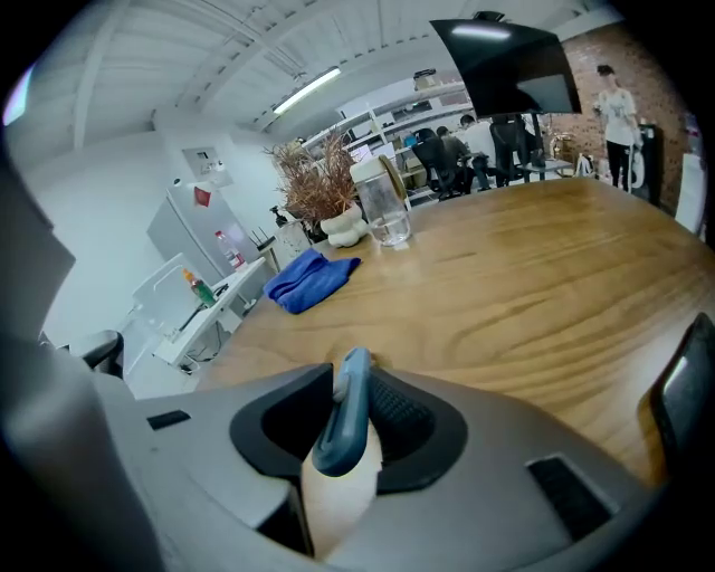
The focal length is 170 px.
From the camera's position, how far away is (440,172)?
1835mm

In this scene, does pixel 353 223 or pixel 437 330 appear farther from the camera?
pixel 353 223

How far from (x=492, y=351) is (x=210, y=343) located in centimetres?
185.7

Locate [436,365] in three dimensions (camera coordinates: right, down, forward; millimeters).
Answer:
(67, 67, 125)

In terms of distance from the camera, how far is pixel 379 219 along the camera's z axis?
0.295m

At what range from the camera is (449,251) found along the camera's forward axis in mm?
232

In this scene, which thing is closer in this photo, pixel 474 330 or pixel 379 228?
pixel 474 330

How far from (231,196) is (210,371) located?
88.69 inches

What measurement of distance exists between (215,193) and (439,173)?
8.284 ft

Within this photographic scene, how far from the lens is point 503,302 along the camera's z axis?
13.5 cm

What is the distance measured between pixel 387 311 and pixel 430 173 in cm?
257.7

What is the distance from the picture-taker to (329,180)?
1.019ft

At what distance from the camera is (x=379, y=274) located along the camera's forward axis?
0.878 feet

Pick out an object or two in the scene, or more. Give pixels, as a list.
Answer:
- utility knife (342, 422)

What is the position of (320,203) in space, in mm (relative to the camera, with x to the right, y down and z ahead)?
(-75, -172, 335)

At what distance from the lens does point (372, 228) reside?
31.7 cm

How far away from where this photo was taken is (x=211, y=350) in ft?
4.006

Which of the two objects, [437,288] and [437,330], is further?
[437,288]
